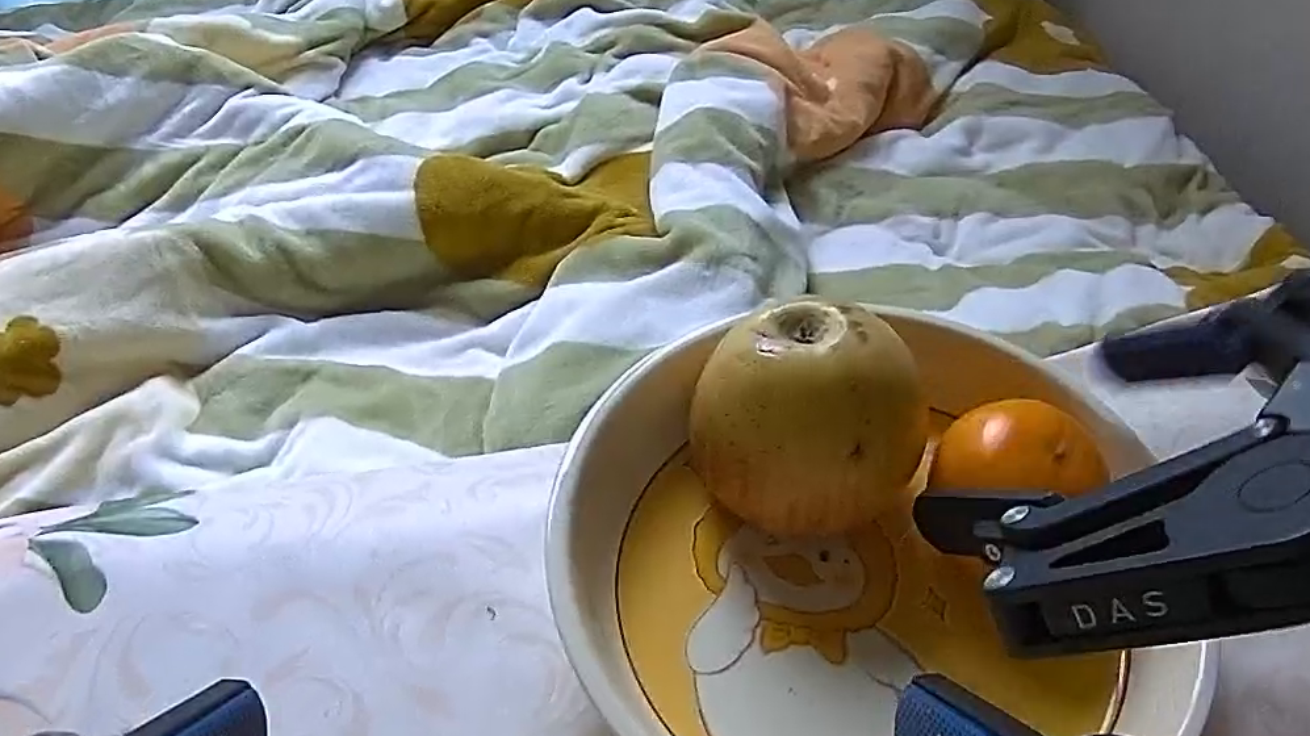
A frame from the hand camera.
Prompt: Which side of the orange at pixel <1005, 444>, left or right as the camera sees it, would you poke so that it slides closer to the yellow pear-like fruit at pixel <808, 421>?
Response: Right.

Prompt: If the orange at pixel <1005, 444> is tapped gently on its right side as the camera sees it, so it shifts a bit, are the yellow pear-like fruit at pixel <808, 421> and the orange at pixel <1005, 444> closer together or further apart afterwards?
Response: Closer together.

